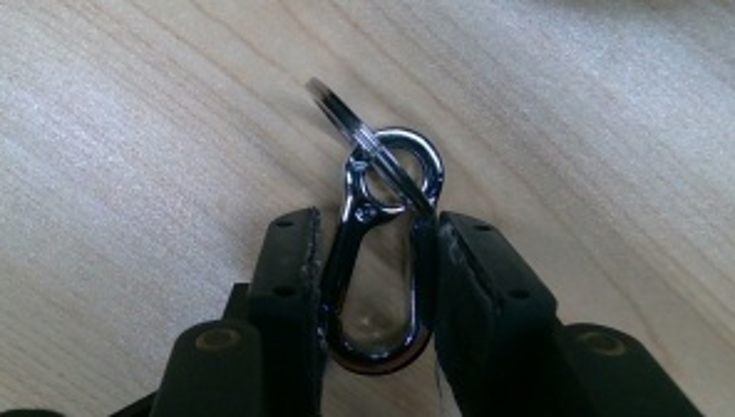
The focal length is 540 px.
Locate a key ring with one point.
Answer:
(363, 132)

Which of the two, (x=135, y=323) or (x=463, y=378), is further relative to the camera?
(x=135, y=323)

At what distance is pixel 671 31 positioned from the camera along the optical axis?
0.348ft

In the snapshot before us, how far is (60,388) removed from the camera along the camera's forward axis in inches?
4.28

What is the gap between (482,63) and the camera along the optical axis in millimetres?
105

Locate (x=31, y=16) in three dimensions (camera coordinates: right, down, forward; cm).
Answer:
(-6.3, -3.6, 9.8)

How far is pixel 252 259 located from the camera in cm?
10.7

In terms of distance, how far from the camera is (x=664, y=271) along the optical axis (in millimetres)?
113

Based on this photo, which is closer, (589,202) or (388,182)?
(388,182)

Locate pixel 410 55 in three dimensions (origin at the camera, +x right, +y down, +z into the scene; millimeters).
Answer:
(8, -29, 104)

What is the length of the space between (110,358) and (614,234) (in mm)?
107

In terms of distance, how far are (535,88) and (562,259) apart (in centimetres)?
3.5

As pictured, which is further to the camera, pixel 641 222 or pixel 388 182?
pixel 641 222

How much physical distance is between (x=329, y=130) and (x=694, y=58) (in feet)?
0.231

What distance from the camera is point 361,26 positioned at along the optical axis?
102mm

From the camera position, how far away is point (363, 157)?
9.2 cm

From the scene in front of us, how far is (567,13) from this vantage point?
0.104 metres

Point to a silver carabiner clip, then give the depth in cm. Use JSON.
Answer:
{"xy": [373, 313], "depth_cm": 9.7}

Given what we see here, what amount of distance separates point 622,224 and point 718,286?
0.025 m
